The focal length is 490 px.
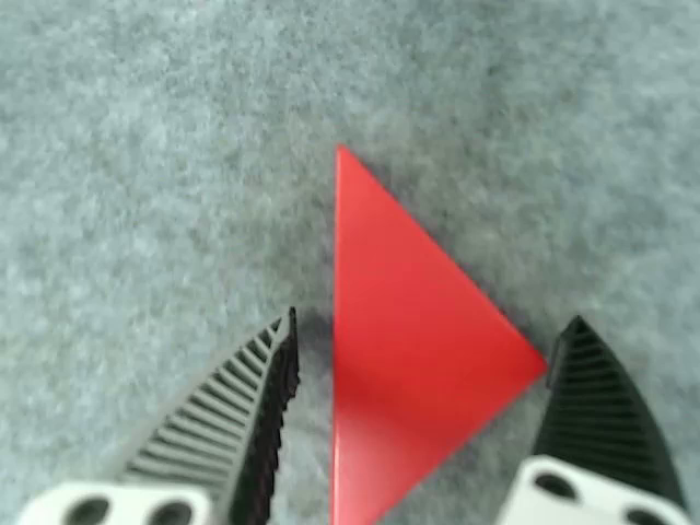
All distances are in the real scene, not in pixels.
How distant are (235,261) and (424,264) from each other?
0.047 m

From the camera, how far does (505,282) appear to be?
122 millimetres

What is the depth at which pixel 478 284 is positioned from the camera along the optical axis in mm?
122

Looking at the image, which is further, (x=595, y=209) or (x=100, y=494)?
(x=595, y=209)

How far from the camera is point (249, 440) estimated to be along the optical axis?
85 millimetres

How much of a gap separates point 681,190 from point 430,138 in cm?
6.0

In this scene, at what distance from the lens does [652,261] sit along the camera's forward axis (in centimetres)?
11.9

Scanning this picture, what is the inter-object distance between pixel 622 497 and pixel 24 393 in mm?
135

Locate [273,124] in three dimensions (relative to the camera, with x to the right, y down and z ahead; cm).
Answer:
(-1.8, -3.4, 11.9)

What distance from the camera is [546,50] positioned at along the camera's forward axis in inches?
4.52

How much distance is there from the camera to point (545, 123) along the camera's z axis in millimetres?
117

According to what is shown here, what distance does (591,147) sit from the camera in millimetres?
116

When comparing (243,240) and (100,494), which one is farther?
(243,240)

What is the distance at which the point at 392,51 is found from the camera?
11.6 centimetres

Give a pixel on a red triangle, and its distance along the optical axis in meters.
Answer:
[405, 339], 0.112 meters

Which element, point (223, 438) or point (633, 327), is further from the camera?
point (633, 327)

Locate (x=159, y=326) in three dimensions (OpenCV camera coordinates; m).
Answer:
(-0.048, 0.015, 0.125)

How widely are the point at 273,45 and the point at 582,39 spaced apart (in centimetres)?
7.2
